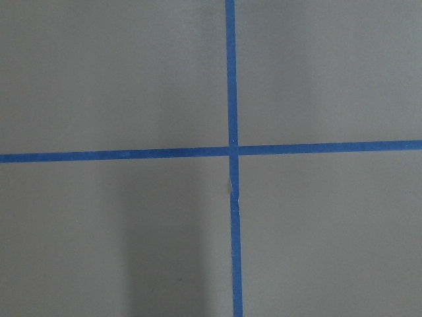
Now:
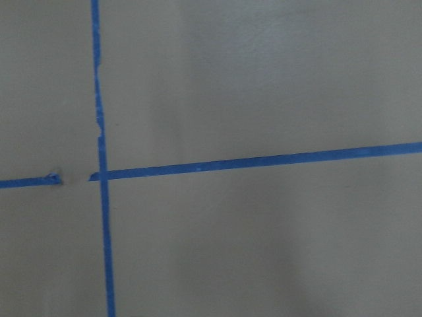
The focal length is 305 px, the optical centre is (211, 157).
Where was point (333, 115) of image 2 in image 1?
[76, 124]
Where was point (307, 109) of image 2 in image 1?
[56, 117]
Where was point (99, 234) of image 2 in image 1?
out of view
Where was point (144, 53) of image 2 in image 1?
out of view
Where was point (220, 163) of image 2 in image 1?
out of view
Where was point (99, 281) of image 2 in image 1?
out of view
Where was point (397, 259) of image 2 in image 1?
[112, 246]
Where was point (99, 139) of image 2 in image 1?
out of view
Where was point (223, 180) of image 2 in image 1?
out of view
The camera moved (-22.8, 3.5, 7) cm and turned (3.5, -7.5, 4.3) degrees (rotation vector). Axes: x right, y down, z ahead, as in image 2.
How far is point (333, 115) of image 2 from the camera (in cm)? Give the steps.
In image 1: (76, 124)
Lens distortion: small
Corrected for the turn = (76, 124) rotated by (-3.5, 7.5, -4.3) degrees = (120, 152)
Parallax in x = 120 − 333 = -213 px
Pixels from centre = 120 − 211 = -91 px
Depth = (focal length × move right − pixels from centre × move ahead) / parallax = (305 × (-22.8) − (-91) × 7) / (-213) = (-6954 − (-637)) / (-213) = -6317 / (-213) = 29.7 cm
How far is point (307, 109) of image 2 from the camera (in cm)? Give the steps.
In image 1: (56, 117)
Lens distortion: small
Corrected for the turn = (56, 117) rotated by (-3.5, 7.5, -4.3) degrees = (102, 147)
Parallax in x = 102 − 307 = -205 px
Pixels from centre = 102 − 211 = -109 px
Depth = (focal length × move right − pixels from centre × move ahead) / parallax = (305 × (-22.8) − (-109) × 7) / (-205) = (-6954 − (-763)) / (-205) = -6191 / (-205) = 30.2 cm
